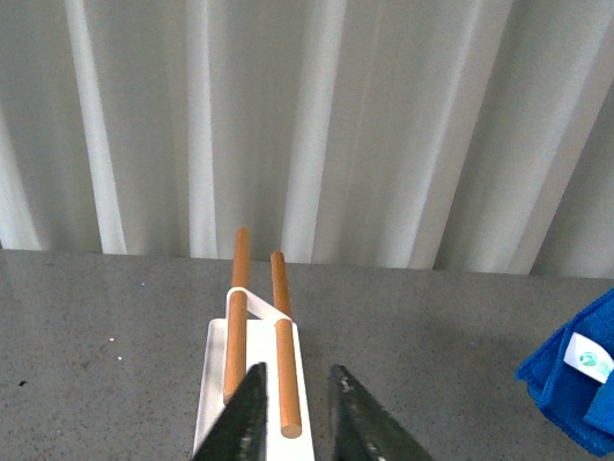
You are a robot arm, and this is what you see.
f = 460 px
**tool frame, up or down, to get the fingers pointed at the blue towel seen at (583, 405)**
down

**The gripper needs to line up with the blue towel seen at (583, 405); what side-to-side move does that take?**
23.3 centimetres to the right

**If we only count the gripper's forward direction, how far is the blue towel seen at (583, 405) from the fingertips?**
around 16.5 centimetres

